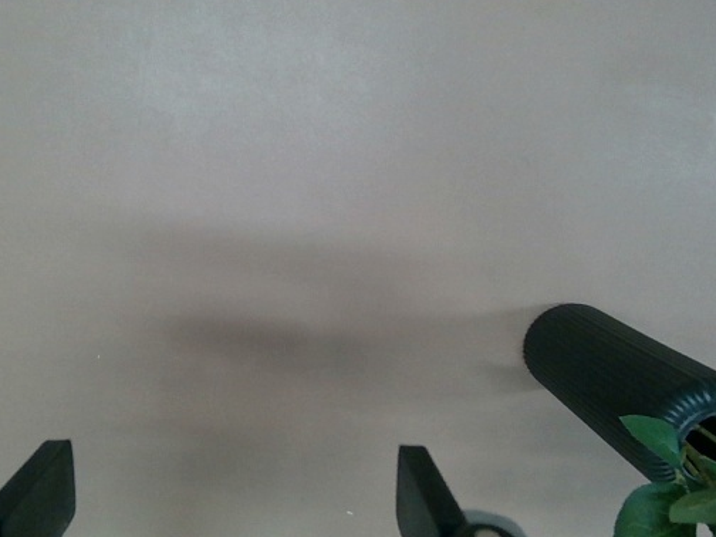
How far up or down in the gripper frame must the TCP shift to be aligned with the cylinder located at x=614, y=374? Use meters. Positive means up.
-0.068

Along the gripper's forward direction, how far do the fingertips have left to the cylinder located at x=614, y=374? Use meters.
0.266

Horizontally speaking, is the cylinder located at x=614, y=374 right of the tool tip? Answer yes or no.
Yes.

